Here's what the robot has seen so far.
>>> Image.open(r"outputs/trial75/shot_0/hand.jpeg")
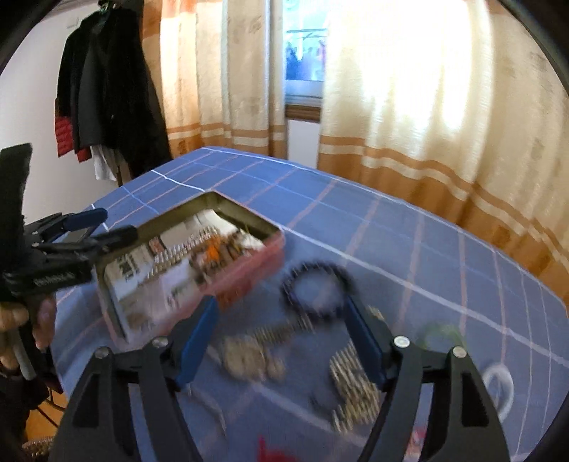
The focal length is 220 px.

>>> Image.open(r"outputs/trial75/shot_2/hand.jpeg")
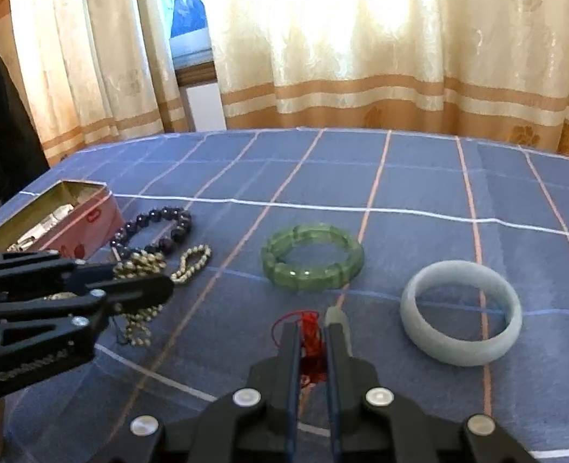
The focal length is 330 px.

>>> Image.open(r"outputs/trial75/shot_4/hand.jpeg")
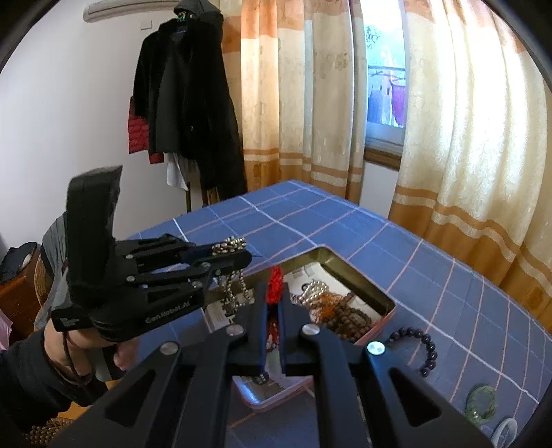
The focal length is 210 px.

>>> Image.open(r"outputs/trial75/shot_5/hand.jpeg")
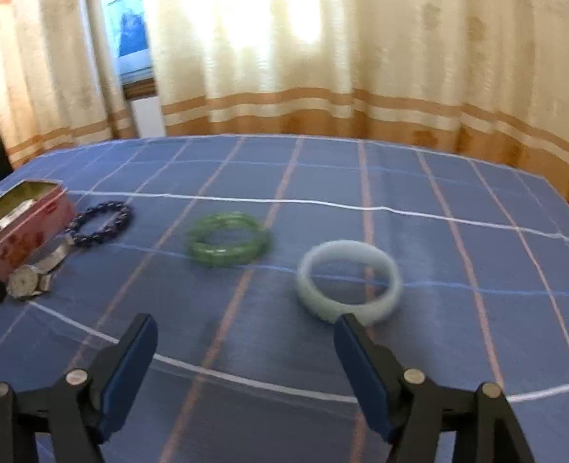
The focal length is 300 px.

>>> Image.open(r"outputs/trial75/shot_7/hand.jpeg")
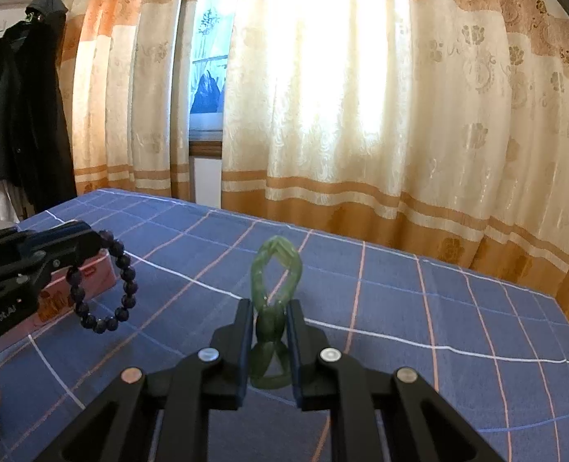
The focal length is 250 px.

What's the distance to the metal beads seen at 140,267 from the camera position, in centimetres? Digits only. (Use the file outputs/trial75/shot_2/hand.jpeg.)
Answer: 18
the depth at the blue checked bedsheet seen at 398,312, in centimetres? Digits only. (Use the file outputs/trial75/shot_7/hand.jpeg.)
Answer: 25
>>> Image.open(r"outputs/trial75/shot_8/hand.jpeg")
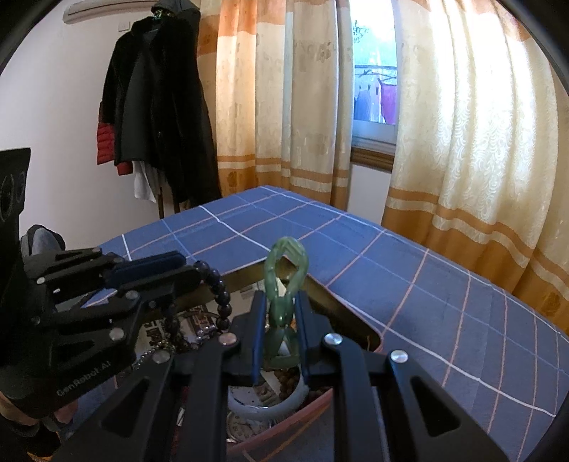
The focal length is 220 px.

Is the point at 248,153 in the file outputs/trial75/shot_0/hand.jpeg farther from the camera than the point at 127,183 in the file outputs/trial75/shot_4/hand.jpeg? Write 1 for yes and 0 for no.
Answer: 0
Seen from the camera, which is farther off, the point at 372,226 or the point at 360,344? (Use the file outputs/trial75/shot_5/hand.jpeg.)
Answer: point at 372,226
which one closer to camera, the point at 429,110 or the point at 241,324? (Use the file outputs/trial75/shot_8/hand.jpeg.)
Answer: point at 241,324
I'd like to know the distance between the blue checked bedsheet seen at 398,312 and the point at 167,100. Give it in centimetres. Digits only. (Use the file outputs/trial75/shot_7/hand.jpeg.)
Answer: 87
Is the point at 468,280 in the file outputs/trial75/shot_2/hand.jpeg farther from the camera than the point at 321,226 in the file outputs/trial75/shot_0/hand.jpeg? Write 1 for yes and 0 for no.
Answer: 0
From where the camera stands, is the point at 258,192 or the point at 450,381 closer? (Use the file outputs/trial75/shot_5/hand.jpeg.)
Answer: point at 450,381
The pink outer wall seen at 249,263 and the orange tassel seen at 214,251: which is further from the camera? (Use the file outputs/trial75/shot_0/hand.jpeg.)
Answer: orange tassel
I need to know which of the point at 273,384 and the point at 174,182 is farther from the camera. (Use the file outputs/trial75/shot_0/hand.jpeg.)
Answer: point at 174,182
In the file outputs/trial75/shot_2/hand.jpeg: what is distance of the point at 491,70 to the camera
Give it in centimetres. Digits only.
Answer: 55
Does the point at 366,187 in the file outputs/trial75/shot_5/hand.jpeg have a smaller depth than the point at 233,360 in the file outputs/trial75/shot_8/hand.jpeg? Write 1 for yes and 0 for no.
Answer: 0
